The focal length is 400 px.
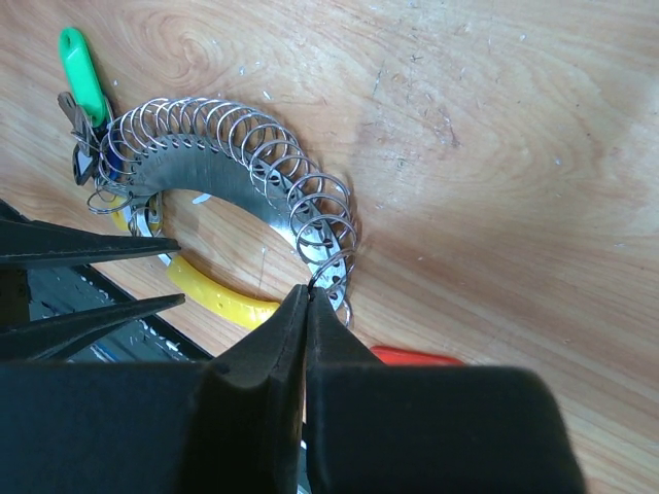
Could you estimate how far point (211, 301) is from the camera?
0.682 feet

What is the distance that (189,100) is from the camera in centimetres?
17.1

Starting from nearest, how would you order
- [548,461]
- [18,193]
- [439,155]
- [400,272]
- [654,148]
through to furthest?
[548,461] < [654,148] < [439,155] < [400,272] < [18,193]

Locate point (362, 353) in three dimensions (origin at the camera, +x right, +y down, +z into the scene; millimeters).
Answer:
(8, 23, 86)

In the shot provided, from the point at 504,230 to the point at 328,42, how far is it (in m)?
0.082

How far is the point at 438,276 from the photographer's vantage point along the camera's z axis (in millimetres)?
142

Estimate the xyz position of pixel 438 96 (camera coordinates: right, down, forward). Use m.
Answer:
(0.033, -0.044, 0.119)

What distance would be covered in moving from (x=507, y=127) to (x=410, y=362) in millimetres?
96

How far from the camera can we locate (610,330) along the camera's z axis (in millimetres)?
118

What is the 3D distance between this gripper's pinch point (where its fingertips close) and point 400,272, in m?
0.035

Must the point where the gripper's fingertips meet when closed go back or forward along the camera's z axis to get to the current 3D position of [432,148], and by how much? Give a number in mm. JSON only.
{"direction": "back", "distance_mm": 23}

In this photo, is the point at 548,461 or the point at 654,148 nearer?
the point at 548,461

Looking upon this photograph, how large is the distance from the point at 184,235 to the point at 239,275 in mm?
39

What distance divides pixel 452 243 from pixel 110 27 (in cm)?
18.0

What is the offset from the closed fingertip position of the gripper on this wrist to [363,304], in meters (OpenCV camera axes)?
(0.022, 0.005, 0.015)

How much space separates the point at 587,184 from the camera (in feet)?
0.352

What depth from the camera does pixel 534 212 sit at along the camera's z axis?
0.117 meters

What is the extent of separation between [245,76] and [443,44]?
0.076 m

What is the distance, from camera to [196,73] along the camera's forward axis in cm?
16.6

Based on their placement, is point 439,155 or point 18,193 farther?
point 18,193

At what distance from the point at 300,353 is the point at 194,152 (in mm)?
124

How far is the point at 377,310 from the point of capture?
162mm

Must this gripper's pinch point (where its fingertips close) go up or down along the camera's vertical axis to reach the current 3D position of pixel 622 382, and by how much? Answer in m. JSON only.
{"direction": "down", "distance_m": 0.023}

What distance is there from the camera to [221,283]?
0.690ft

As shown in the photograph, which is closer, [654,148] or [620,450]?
[654,148]

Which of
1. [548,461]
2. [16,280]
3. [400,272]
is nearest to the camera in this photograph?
[548,461]

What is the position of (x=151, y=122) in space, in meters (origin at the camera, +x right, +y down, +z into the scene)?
(-0.083, -0.058, 0.190)
